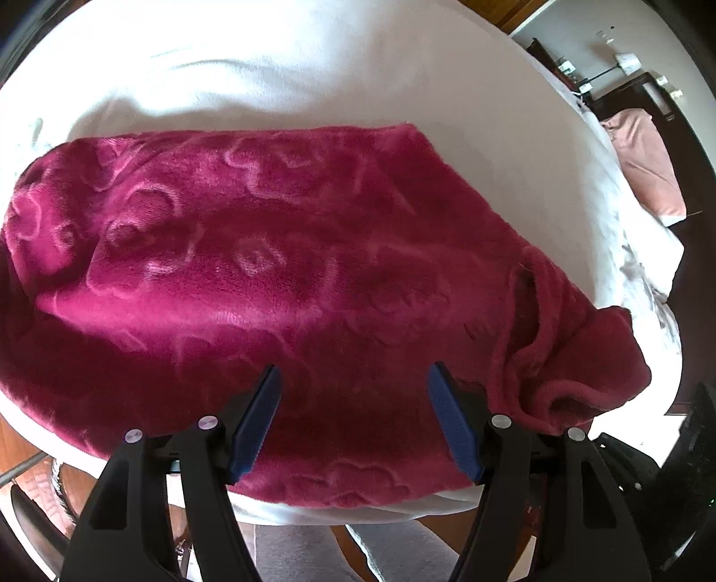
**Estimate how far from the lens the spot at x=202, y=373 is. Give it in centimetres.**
13.7

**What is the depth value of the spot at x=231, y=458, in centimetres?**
6.1

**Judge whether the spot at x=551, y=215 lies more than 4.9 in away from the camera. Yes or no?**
Yes.

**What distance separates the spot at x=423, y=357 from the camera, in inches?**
6.3

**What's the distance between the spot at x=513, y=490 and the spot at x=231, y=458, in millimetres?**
73

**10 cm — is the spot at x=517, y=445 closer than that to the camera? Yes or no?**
Yes.

